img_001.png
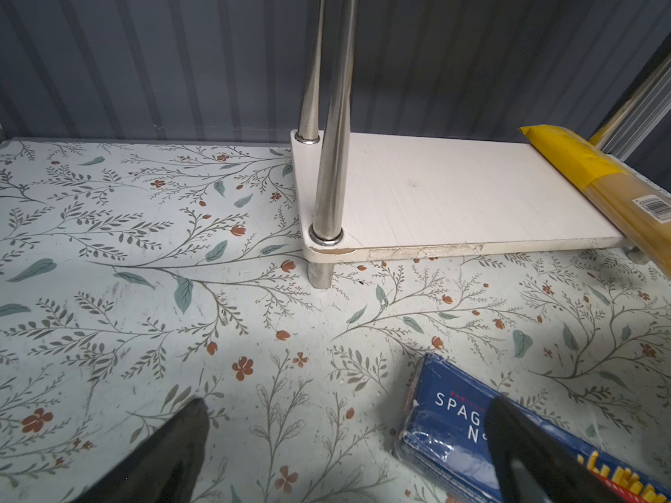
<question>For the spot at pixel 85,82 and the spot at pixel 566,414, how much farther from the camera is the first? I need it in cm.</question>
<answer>15.9 cm</answer>
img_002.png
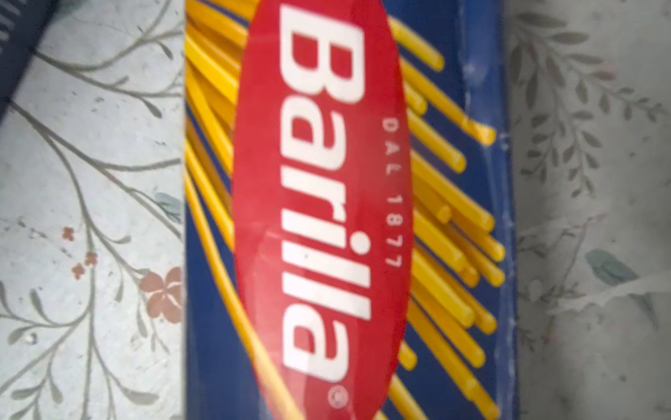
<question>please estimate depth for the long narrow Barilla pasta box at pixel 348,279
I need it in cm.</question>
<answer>7.6 cm</answer>
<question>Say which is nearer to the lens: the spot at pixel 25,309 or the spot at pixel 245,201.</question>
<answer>the spot at pixel 245,201</answer>
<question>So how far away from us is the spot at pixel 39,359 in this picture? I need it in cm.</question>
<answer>12.6 cm</answer>
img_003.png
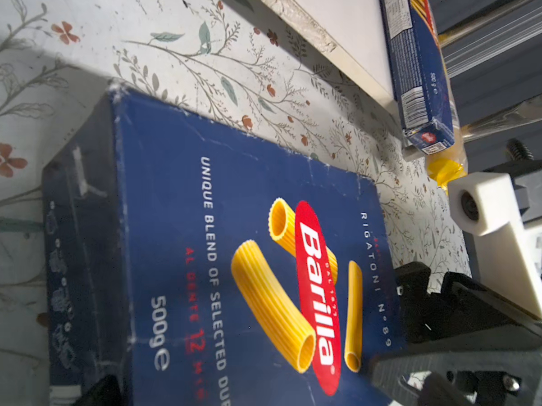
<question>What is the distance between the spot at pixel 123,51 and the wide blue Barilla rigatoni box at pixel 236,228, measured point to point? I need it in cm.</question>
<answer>14.2 cm</answer>
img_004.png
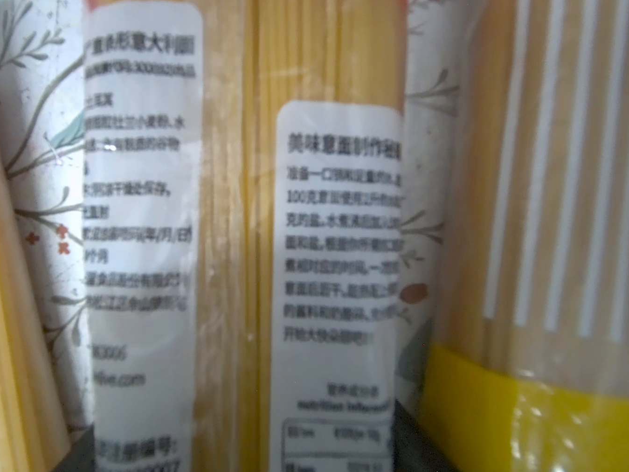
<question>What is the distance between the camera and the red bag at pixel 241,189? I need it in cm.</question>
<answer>6.4 cm</answer>
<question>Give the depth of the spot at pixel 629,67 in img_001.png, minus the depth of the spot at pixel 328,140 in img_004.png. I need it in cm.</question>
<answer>46.9 cm</answer>
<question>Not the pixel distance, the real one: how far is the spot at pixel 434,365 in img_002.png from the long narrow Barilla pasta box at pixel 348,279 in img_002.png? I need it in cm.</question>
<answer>2.1 cm</answer>
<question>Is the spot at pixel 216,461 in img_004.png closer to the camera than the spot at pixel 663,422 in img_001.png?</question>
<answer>yes</answer>
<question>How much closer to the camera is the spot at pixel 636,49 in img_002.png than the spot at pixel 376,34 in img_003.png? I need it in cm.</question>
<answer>23.0 cm</answer>
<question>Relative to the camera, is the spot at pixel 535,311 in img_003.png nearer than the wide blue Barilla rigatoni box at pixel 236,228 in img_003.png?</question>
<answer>no</answer>
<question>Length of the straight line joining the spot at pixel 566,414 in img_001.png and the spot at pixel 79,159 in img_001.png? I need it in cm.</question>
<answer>58.8 cm</answer>
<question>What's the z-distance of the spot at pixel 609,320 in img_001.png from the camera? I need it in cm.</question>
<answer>30.7 cm</answer>
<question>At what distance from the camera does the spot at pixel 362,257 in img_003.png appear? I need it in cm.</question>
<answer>19.9 cm</answer>
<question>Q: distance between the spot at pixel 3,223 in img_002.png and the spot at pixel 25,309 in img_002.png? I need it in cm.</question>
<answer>2.5 cm</answer>
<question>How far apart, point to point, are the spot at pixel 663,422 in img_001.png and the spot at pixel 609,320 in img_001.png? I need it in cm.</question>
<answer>10.0 cm</answer>
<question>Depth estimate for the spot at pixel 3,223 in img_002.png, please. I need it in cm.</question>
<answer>13.3 cm</answer>
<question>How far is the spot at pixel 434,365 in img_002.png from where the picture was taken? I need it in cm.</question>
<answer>7.4 cm</answer>
